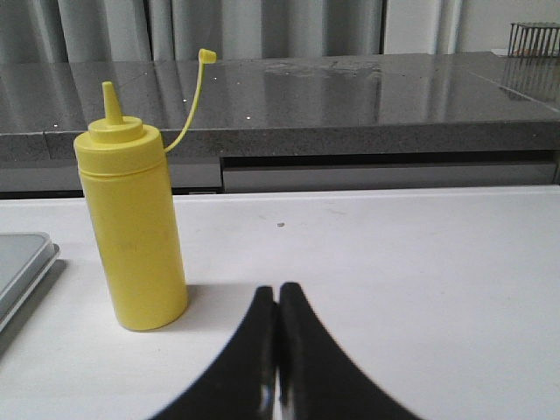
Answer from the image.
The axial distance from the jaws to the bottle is 19.2 cm.
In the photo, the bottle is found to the left of the gripper.
